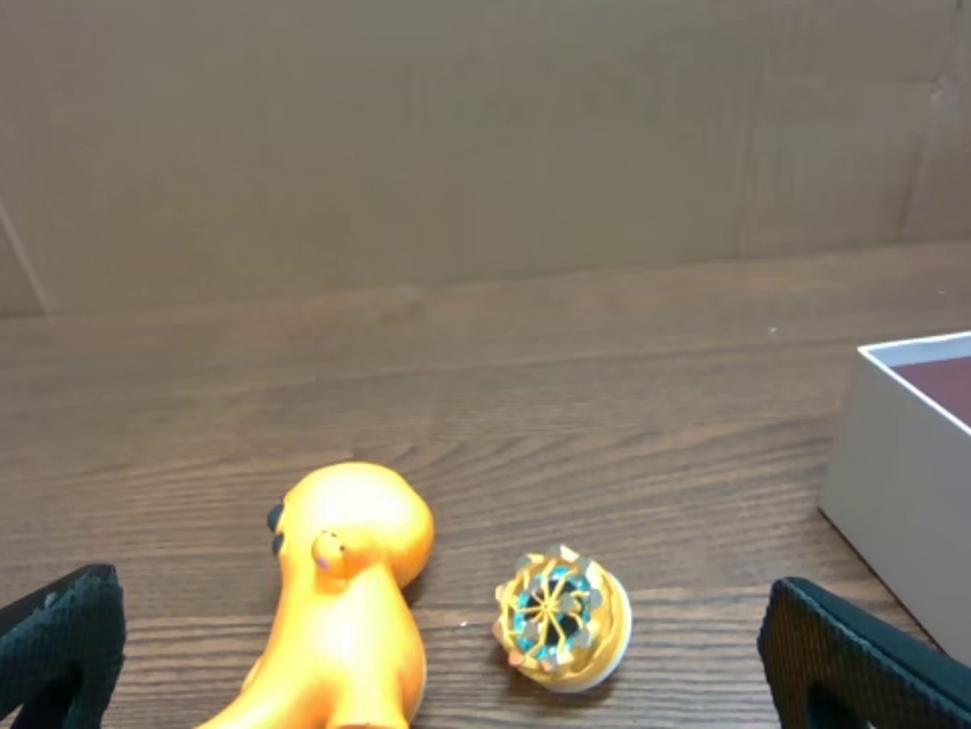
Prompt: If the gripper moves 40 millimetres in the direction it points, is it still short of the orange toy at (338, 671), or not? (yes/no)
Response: Yes.

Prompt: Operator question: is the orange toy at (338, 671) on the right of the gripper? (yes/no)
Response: No.

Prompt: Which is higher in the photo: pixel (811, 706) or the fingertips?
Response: The fingertips.

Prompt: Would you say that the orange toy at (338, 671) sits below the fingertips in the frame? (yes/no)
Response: Yes.

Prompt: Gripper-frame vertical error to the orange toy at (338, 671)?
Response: Down 104 millimetres.

